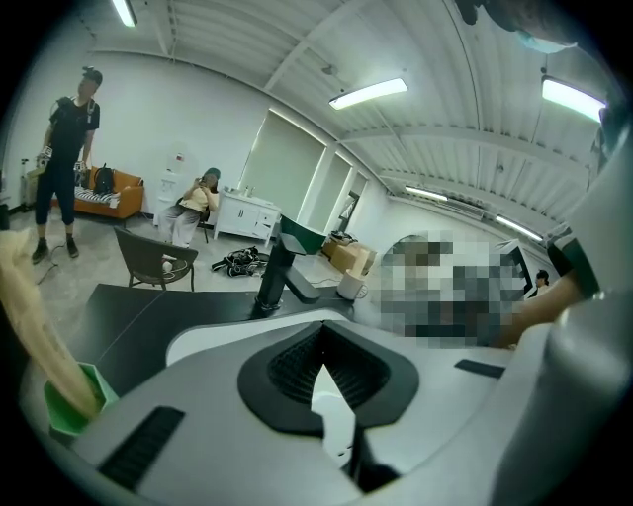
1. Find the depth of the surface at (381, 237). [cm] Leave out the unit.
504.3
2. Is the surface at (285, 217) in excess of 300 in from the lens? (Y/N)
N
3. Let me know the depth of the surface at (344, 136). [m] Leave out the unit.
2.888
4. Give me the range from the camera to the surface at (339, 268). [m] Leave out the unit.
3.163
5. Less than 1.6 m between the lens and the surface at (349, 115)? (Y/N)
N
